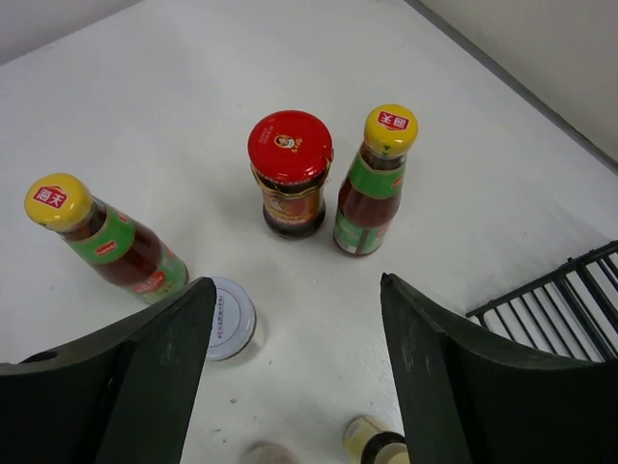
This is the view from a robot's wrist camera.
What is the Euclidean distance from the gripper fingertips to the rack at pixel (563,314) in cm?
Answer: It's 34.7 cm.
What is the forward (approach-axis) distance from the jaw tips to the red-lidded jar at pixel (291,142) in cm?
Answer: That'd be 16.1 cm.
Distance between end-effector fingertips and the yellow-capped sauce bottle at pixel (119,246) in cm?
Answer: Close to 16.8 cm.
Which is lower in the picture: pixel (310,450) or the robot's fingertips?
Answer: In the picture, pixel (310,450) appears lower than the robot's fingertips.
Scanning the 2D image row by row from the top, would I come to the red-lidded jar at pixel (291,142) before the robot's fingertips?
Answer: Yes.
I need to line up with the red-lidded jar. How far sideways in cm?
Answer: About 0.9 cm left.
